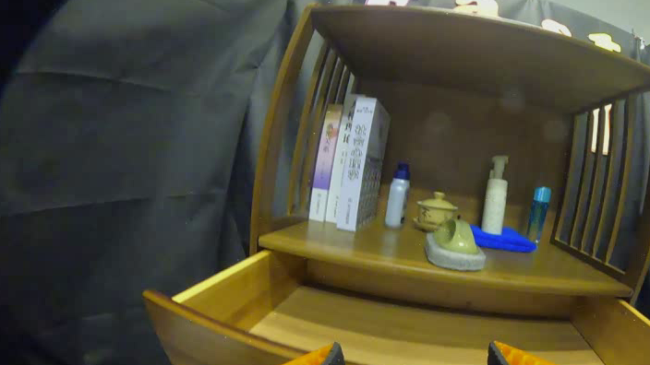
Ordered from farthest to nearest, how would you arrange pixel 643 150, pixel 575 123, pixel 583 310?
pixel 643 150, pixel 575 123, pixel 583 310

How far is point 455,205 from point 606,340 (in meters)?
0.452

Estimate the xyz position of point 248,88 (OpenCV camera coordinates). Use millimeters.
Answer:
(-289, -383, 1009)

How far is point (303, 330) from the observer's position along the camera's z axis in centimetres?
34.4

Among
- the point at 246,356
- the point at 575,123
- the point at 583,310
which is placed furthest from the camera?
the point at 575,123

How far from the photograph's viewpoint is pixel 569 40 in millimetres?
260

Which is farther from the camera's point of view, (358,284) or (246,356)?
(358,284)

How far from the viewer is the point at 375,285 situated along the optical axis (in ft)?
1.473

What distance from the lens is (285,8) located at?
3.623 ft

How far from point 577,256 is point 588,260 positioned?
0.148 feet

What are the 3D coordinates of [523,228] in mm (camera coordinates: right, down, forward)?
(439, 111, 565)

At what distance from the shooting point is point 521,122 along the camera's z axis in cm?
57.3

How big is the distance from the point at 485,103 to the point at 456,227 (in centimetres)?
42.5

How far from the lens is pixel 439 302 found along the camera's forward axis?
0.414m

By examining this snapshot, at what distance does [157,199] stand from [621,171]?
111.1 cm

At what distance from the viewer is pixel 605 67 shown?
0.887 ft

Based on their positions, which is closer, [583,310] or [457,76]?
[583,310]

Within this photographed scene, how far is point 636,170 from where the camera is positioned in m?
0.739

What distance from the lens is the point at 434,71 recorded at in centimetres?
53.9

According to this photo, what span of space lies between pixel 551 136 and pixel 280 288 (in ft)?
2.200

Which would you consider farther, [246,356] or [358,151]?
[358,151]

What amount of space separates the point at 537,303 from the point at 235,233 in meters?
0.896

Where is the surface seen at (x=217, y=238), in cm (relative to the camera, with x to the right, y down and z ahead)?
(-36.9, 19.4, 95.4)
